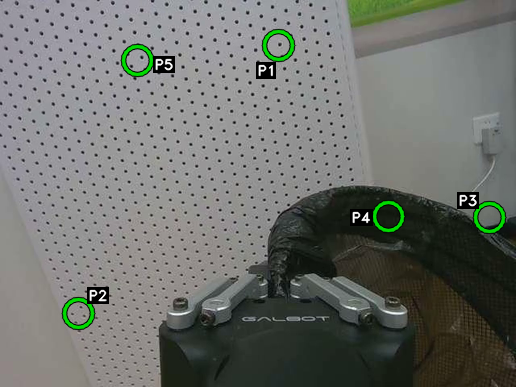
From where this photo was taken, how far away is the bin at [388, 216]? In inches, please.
11.4

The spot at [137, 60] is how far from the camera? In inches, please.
16.7

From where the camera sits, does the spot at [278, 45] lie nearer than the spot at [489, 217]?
yes

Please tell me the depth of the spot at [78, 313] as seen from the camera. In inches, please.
19.6

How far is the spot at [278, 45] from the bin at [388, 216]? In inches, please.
11.2

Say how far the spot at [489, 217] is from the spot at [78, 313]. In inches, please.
48.3

